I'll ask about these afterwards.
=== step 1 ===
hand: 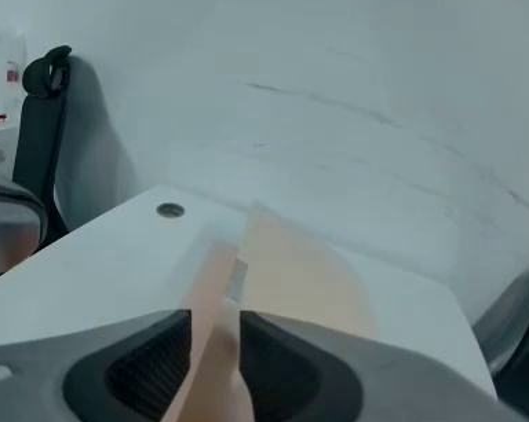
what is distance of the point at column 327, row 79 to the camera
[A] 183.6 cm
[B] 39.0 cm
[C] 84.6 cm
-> B
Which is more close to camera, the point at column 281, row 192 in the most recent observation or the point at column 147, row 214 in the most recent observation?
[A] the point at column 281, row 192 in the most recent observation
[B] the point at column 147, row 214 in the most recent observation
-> B
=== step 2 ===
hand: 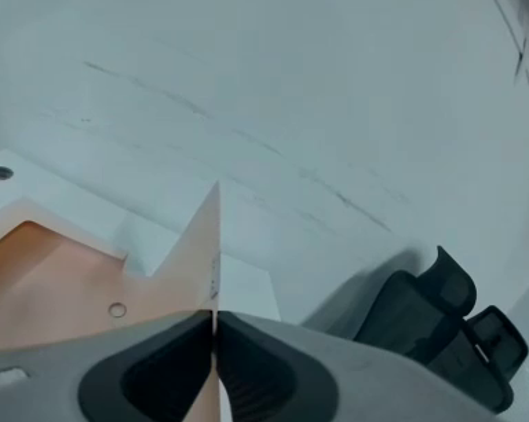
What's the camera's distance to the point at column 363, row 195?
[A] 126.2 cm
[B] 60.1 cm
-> B
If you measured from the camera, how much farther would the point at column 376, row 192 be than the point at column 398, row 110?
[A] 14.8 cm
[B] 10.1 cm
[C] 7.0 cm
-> B
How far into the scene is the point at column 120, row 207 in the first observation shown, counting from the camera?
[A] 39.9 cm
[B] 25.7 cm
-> A
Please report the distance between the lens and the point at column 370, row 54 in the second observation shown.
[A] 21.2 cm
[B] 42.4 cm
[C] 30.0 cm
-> B
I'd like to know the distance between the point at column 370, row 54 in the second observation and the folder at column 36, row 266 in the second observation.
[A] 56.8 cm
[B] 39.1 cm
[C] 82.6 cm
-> C
